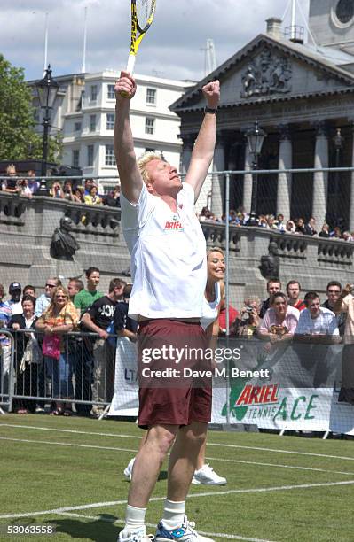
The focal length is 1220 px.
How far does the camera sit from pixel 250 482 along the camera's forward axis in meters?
9.38

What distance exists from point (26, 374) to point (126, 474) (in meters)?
8.35

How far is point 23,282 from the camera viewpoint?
2672 centimetres

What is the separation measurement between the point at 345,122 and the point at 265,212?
2572 centimetres

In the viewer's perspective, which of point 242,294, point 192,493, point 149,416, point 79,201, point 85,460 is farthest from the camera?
point 79,201

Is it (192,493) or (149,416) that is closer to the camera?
(149,416)

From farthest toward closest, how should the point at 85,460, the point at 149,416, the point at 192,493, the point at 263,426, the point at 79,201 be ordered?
the point at 79,201 > the point at 263,426 > the point at 85,460 > the point at 192,493 > the point at 149,416

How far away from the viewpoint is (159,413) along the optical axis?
631cm

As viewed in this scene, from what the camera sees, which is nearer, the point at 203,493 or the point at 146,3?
the point at 146,3

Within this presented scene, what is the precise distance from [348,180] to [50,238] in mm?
36458

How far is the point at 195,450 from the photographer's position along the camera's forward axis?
258 inches

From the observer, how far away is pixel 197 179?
23.1 ft

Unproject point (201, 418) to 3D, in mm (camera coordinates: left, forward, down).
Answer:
(-134, 6559, 797)

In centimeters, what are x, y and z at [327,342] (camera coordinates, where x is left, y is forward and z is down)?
(-189, 1520, 89)

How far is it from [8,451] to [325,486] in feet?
10.4

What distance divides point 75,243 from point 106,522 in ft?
75.2

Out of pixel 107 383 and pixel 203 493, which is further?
pixel 107 383

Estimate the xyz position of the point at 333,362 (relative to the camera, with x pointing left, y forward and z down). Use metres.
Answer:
(-1.94, 15.11, 1.14)

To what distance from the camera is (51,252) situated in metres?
28.4

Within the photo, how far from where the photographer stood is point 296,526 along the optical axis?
7.22 meters

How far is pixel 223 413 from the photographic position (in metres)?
15.6

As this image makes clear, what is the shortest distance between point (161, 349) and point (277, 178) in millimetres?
48479

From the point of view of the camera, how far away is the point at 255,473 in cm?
1007
